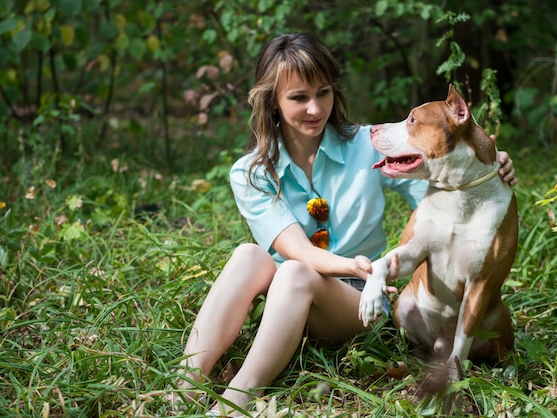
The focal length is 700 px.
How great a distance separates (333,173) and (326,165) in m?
0.05

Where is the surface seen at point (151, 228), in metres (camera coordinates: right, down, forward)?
(-0.71, 0.11, 3.94)

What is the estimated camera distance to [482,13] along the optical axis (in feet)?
19.1

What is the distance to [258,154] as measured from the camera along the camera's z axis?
9.36ft

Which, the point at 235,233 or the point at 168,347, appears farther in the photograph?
the point at 235,233

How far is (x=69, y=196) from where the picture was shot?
405 cm

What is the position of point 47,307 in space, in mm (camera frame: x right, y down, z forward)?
(-973, 415, 2975)

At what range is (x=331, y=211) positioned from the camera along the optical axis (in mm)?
2816

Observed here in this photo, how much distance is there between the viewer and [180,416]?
2144 mm

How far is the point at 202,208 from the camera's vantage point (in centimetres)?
431

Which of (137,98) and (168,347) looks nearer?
(168,347)

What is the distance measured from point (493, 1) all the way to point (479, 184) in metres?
4.56

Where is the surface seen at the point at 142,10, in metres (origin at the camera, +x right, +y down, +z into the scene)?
(-1.03, -1.50, 5.33)

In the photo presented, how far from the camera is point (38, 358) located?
2474 millimetres

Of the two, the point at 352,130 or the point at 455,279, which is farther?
the point at 352,130

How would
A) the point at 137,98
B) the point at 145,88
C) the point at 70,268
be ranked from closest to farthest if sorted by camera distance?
the point at 70,268, the point at 145,88, the point at 137,98

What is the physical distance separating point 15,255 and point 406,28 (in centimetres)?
418

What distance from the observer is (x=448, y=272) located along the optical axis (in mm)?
2398

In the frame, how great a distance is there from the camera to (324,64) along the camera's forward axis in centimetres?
274

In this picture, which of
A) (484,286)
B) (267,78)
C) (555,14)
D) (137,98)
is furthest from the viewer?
(137,98)

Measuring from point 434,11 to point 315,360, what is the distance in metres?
3.02

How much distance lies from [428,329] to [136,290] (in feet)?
4.45

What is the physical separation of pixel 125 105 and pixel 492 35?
510 cm
